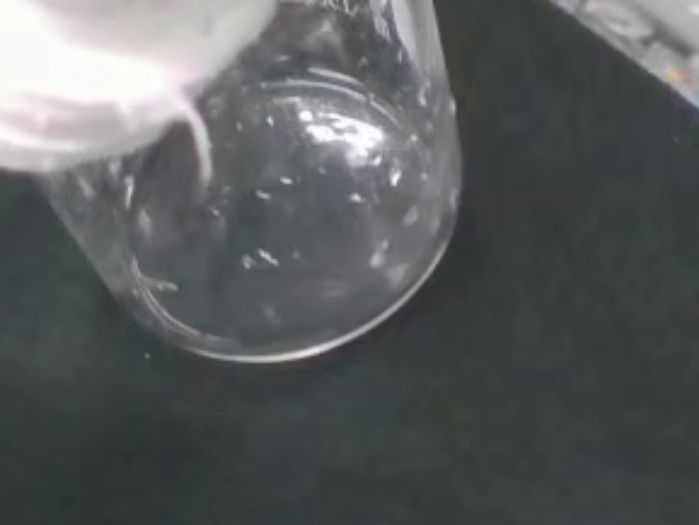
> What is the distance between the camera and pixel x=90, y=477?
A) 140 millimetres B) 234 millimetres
B)
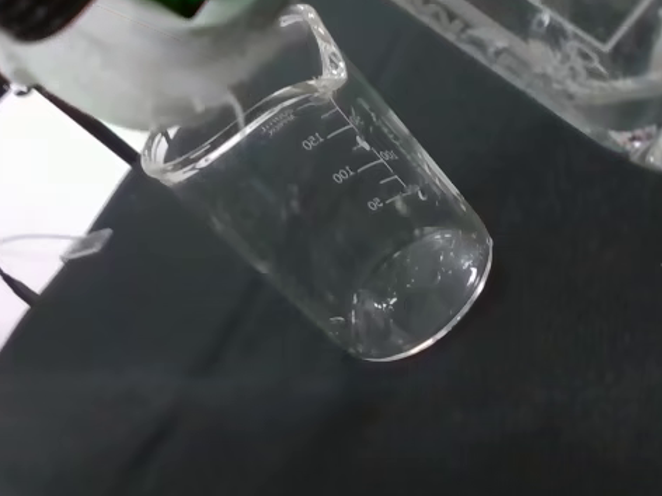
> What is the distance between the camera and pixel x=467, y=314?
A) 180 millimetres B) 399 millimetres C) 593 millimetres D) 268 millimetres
D)
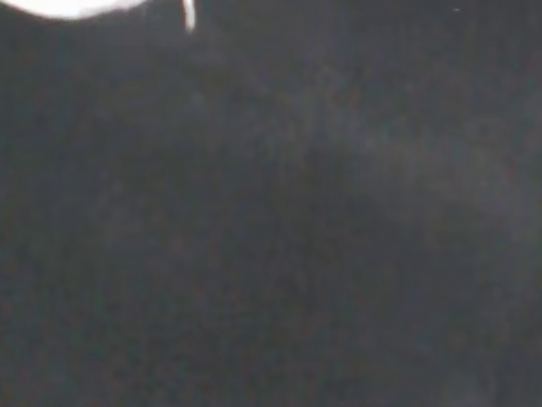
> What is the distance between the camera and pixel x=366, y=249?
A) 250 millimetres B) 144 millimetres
A)
